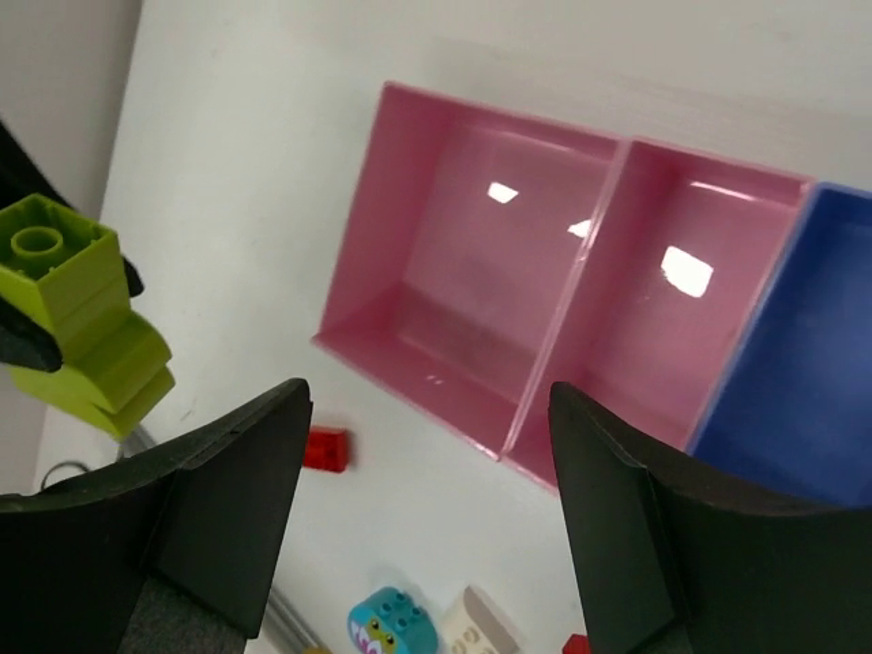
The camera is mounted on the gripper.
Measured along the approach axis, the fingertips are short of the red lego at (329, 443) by 12 cm.
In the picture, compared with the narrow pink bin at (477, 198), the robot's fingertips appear lower.
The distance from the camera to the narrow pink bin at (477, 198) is 35 cm.
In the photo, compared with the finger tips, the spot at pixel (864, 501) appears lower.
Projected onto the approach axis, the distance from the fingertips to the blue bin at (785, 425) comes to 5 cm.
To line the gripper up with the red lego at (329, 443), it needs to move 9 cm left.
